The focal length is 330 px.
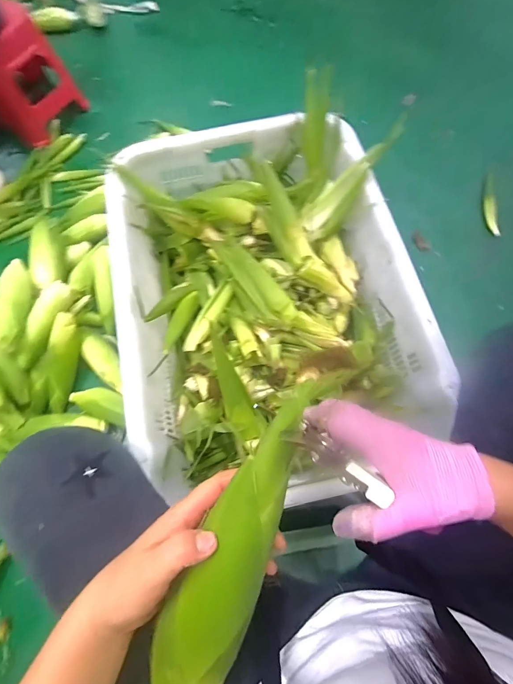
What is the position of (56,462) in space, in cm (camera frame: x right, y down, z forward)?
(-21.0, 12.7, 35.2)

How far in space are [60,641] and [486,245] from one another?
123.1cm

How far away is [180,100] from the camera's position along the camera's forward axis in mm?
1284

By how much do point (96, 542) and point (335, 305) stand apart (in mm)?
501

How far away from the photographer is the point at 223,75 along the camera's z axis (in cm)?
135.9

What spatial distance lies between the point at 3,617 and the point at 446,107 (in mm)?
2069

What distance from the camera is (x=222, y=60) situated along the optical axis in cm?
134.8

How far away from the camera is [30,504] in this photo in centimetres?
32.6

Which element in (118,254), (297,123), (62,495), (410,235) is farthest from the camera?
(410,235)

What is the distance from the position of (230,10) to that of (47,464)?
70.79 inches

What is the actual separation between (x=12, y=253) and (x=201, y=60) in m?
1.078

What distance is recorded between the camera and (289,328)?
1.893 feet

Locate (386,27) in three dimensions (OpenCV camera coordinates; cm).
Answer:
(60.5, -146.3, 149.8)

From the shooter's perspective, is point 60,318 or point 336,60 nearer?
point 60,318

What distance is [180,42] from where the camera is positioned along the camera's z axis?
133.2 centimetres

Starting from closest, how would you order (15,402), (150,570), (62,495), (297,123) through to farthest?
1. (150,570)
2. (62,495)
3. (297,123)
4. (15,402)

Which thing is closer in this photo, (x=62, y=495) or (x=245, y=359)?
(x=62, y=495)

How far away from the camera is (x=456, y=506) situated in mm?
231

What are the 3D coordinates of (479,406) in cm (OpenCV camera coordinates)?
(27.0, 7.8, 39.0)

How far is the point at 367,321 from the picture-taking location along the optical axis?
65.0 cm

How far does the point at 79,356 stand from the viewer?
84.2cm

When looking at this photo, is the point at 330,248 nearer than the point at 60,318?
Yes

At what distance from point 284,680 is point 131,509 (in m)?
0.222
